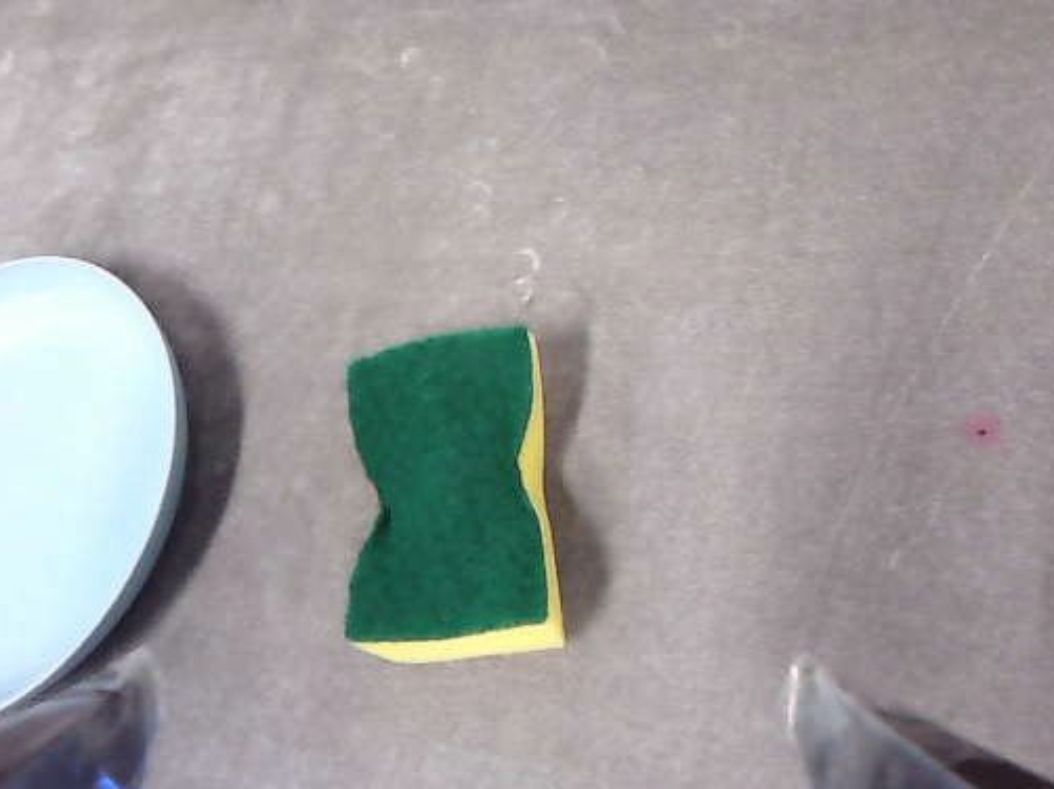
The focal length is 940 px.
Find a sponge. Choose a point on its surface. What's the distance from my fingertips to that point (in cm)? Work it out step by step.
Where the fingertips would meet: pixel (477, 683), depth ≈ 13.4 cm
Sponge: pixel (454, 578), depth ≈ 28.1 cm
Forward = object depth − fingertip depth = 28.1 − 13.4 = 14.7 cm
Right of the fingertips ≈ -0.7 cm
Down from the fingertips ≈ -0.3 cm
Distance = √(forward² + right² + down²) = √(14.7² + (-0.7)² + (-0.3)²) = 14.7 cm
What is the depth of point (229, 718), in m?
0.336
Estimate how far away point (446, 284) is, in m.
0.358
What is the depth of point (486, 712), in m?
0.302
